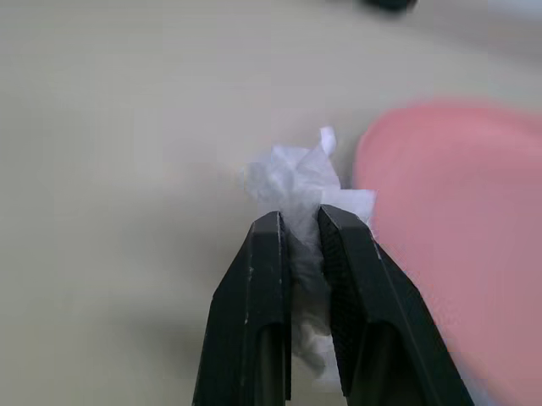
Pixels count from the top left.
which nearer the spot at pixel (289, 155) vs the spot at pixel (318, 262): the spot at pixel (318, 262)
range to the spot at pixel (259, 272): 2.6 in
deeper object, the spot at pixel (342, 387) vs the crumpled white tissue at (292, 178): the crumpled white tissue at (292, 178)
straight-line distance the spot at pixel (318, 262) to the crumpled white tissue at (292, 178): 1.1 in
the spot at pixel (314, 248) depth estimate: 3.3 in
